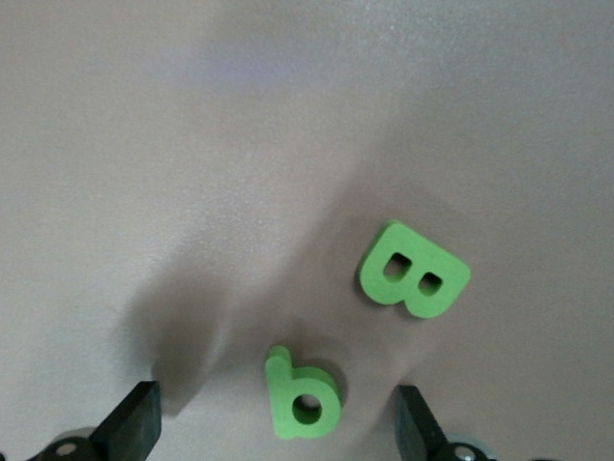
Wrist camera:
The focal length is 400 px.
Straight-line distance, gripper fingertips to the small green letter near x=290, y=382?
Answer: approx. 33 millimetres
